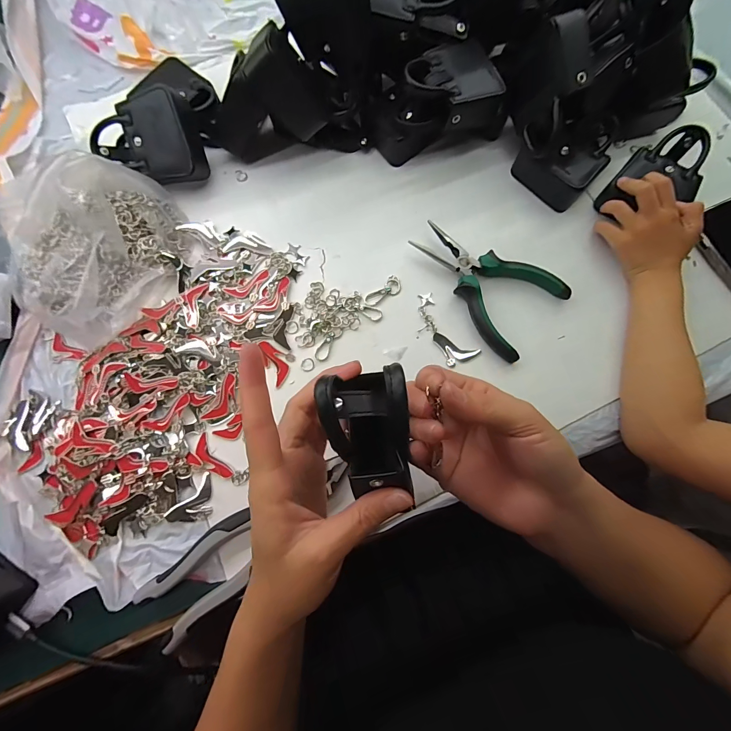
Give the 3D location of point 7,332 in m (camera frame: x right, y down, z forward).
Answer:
(-0.330, -0.030, 0.320)

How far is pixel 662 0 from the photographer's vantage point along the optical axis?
325 mm

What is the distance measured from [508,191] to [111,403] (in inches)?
17.88

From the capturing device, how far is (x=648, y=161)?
0.344m

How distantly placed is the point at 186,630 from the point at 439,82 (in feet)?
1.677

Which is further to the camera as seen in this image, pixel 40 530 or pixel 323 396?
pixel 40 530

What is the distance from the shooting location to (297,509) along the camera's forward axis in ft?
0.625

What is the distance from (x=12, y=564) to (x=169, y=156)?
1.267 feet

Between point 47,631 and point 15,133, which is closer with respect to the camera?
point 47,631

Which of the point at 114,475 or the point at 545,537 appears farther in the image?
the point at 114,475

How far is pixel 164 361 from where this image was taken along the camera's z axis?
1.066 feet

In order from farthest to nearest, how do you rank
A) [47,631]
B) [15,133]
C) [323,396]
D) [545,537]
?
[15,133], [47,631], [545,537], [323,396]

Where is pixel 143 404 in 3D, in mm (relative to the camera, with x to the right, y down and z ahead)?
(-202, 36, 316)

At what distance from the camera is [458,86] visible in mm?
325

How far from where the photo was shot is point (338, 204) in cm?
38.5

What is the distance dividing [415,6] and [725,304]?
40.6 centimetres

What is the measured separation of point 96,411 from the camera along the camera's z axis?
0.318 metres

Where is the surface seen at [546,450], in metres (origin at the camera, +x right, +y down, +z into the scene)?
(0.098, 0.046, 0.189)

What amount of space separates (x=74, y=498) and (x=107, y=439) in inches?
2.08

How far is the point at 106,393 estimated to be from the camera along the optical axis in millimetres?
319

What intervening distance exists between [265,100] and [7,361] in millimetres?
344

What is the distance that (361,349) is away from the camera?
13.27 inches

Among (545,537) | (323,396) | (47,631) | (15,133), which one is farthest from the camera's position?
(15,133)
